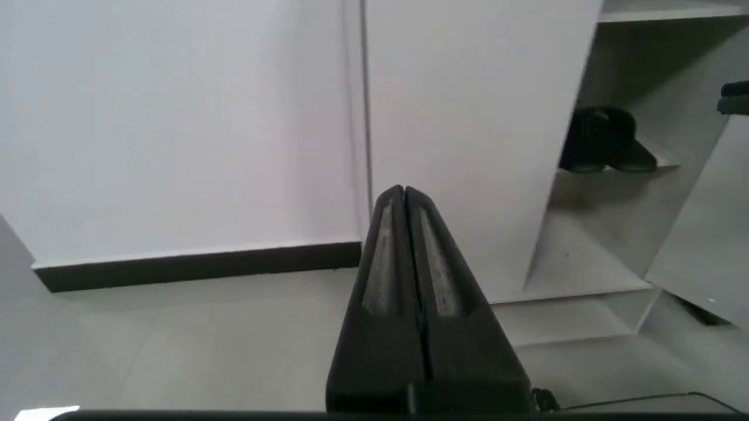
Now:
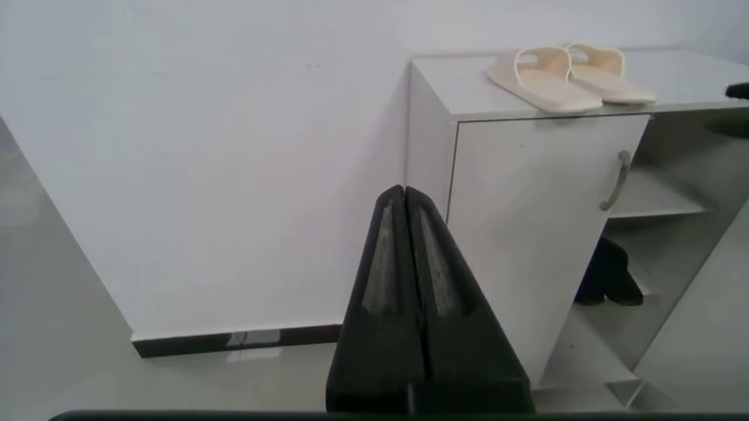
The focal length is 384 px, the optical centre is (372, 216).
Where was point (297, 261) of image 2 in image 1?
[224, 154]
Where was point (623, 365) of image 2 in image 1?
[629, 271]
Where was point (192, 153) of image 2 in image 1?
out of view
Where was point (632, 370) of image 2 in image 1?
[642, 276]
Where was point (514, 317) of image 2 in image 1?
[485, 180]
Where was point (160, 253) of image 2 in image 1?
[48, 141]
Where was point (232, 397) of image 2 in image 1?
[152, 328]
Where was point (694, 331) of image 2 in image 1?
[722, 202]
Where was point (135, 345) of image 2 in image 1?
[38, 275]
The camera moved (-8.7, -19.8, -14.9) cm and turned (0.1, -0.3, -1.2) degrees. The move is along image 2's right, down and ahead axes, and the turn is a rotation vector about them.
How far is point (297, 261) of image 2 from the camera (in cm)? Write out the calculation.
In image 1: (224, 154)
Lens distortion: small
Corrected for the turn = (224, 154) rotated by (-0.1, 0.3, 1.2) degrees = (228, 152)
Parallax in y = 152 - 261 = -109 px
Pixels from centre = 152 - 216 = -64 px
Depth = (focal length * move down - pixels from centre * move ahead) / parallax = (384 * (-19.8) - (-64) * (-14.9)) / (-109) = (-7603.2 - 953.6) / (-109) = -8556.8 / (-109) = 78.5 cm
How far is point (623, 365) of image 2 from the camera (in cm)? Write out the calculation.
In image 1: (629, 271)
Lens distortion: small
Corrected for the turn = (629, 271) rotated by (-0.1, 0.3, 1.2) degrees = (631, 277)
Parallax in y = 277 - 365 = -88 px
Pixels from centre = 277 - 216 = 61 px
Depth = (focal length * move down - pixels from centre * move ahead) / parallax = (384 * (-19.8) - 61 * (-14.9)) / (-88) = (-7603.2 - (-908.9)) / (-88) = -6694.3 / (-88) = 76.1 cm
